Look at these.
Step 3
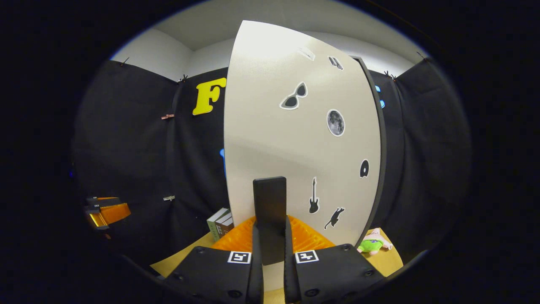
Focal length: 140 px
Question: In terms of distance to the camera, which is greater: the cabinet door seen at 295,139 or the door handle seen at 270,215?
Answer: the cabinet door

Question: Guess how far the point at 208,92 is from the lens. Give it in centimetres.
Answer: 85.7 cm

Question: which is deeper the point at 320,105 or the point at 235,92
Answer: the point at 320,105

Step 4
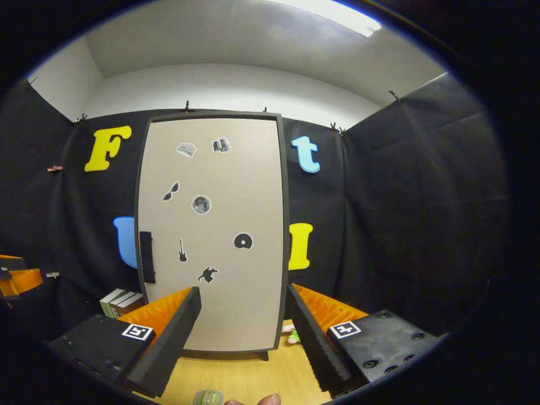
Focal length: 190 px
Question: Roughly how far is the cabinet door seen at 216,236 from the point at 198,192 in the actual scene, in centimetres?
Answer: 13.0 cm

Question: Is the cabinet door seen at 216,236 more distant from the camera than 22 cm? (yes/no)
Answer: yes

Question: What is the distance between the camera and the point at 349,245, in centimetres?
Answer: 110.8 cm

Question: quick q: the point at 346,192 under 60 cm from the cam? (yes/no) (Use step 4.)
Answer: no

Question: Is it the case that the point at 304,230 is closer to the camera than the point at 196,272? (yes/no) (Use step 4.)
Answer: no

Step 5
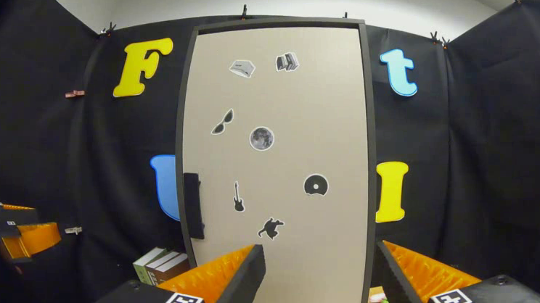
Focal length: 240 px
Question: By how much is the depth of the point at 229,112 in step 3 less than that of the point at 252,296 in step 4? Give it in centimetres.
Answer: 27.9 cm

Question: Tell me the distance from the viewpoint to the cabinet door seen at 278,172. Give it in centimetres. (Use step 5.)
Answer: 42.7 cm

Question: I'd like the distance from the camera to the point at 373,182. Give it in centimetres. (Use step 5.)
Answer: 40.0 cm

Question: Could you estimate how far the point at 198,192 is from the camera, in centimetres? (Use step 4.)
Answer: 40.7 cm

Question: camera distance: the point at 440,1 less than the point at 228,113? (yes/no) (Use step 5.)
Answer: no

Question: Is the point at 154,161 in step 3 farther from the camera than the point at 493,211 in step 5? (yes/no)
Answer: yes

